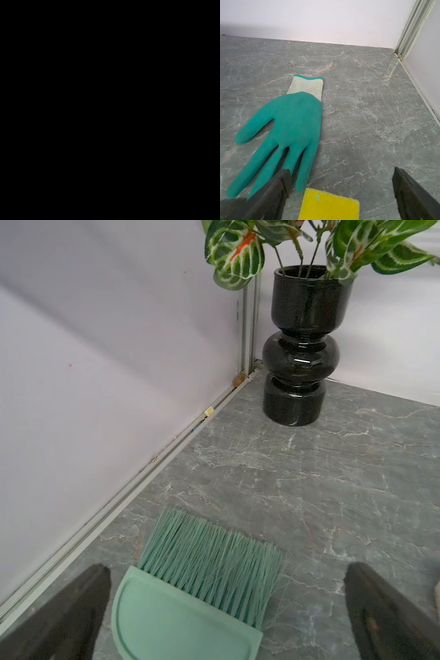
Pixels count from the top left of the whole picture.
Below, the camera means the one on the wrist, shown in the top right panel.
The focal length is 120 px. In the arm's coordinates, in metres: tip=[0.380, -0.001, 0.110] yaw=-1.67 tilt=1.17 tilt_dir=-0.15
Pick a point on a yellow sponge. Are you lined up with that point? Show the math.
Yellow sponge: at (329, 204)
Spot straight below the gripper: (334, 193)
Error right in the image ≈ -0.006 m
Error up in the image ≈ -0.011 m
Image right, in the arm's axes = (cos(yaw), sin(yaw)) = (cos(-1.67), sin(-1.67)) = (-0.099, -0.995)
Image up, in the arm's axes = (-sin(yaw), cos(yaw)) = (0.995, -0.099)
Move = error right × image right + error up × image up = -0.006 × (-0.099, -0.995) + (-0.011) × (0.995, -0.099) = (-0.010, 0.007) m
Target = tip + move = (0.380, -0.001) + (-0.010, 0.007) = (0.370, 0.006) m
Distance to move = √((-0.010)² + 0.007²) = 0.012 m
Lined up (within 0.02 m)? 0.012 < 0.02, so yes
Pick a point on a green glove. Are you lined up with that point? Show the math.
Green glove: at (293, 129)
Spot straight below the gripper: (334, 193)
Error right in the image ≈ -0.067 m
Error up in the image ≈ 0.076 m
Image right, in the arm's axes = (cos(yaw), sin(yaw)) = (cos(-1.67), sin(-1.67)) = (-0.099, -0.995)
Image up, in the arm's axes = (-sin(yaw), cos(yaw)) = (0.995, -0.099)
Move = error right × image right + error up × image up = -0.067 × (-0.099, -0.995) + 0.076 × (0.995, -0.099) = (0.082, 0.059) m
Target = tip + move = (0.380, -0.001) + (0.082, 0.059) = (0.462, 0.058) m
Distance to move = √(0.082² + 0.059²) = 0.101 m
Lined up (within 0.02 m)? 0.101 ≥ 0.02, so no
